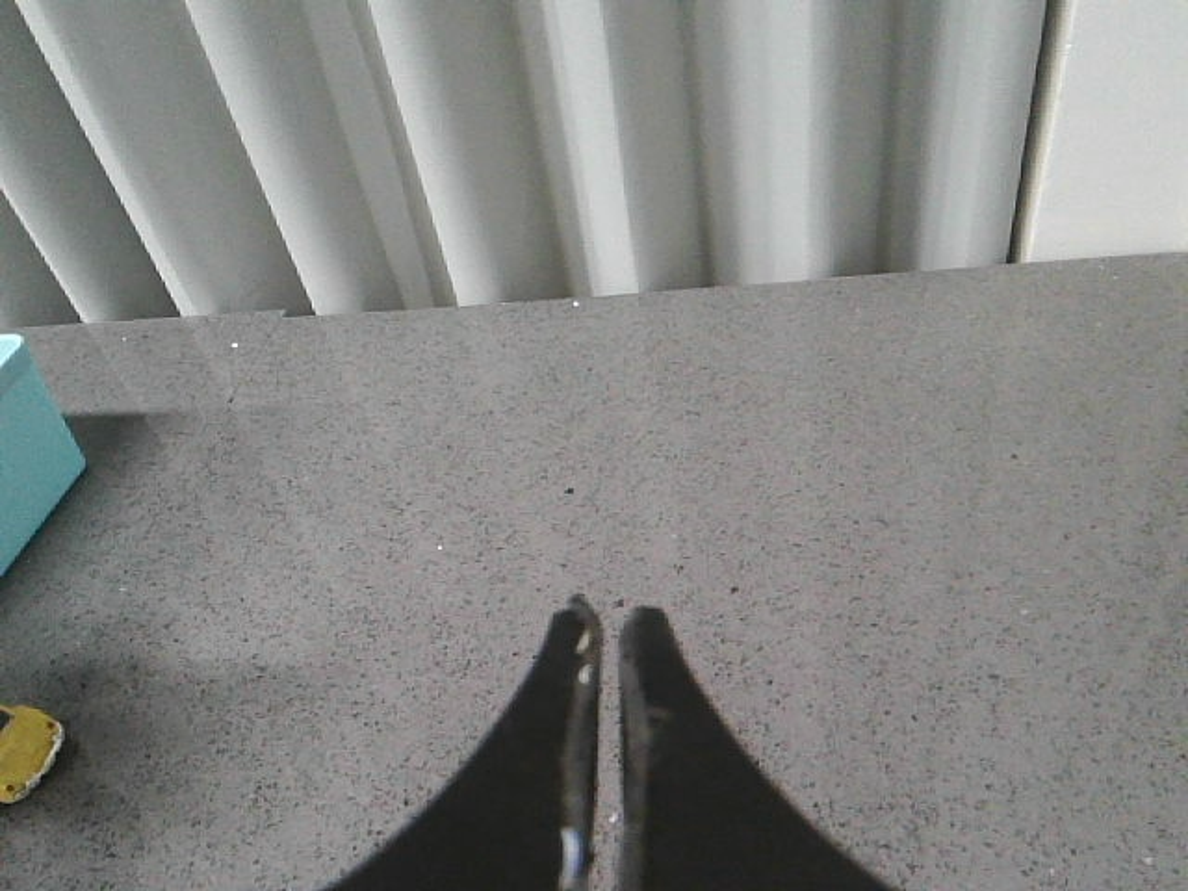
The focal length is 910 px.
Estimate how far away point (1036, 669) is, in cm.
40.7
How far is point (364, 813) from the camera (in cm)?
40.6
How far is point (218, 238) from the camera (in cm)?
73.1
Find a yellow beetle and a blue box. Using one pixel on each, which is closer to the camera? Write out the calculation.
Yellow beetle: at (30, 734), depth ~ 44.3 cm
Blue box: at (43, 463), depth ~ 58.8 cm
Compare the depths: 44.3 < 58.8
Closer: yellow beetle
